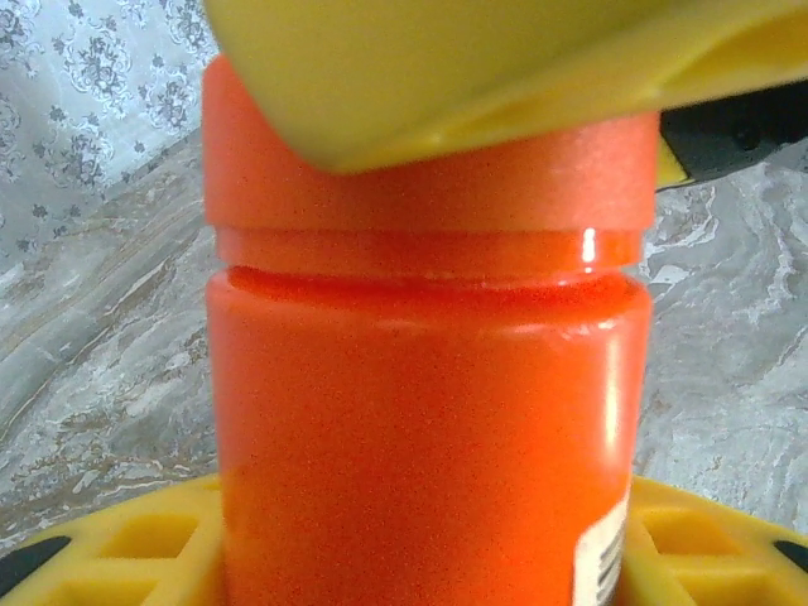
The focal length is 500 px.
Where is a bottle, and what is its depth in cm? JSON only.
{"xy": [427, 325], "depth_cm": 4.4}
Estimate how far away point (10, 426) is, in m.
0.325
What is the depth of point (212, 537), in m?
0.063
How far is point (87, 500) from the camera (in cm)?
29.6
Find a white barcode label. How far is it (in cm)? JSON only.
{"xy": [599, 549], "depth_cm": 5.5}
